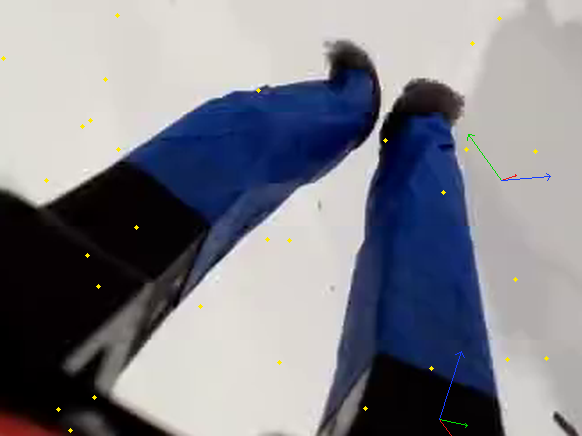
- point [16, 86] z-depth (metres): 0.410
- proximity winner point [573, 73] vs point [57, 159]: point [573, 73]
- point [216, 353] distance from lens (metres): 0.327
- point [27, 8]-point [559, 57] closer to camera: point [559, 57]
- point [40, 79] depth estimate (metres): 0.395
